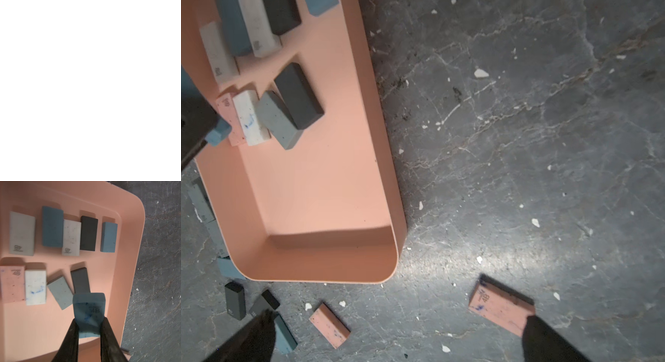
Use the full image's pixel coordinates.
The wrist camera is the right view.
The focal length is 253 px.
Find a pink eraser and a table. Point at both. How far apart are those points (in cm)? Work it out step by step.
Pink eraser: pixel (500, 307), depth ~ 20.5 cm
Table: pixel (600, 152), depth ~ 16.0 cm
Difference in the image plane ~ 12.2 cm
Depth difference = 20.5 - 16.0 = 4.5 cm
Total distance = sqrt(difference in the image plane**2 + depth difference**2) = sqrt(12.2**2 + 4.5**2) = 13.0 cm
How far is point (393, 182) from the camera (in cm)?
19.7
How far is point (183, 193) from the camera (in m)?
0.330
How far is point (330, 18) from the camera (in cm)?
19.8
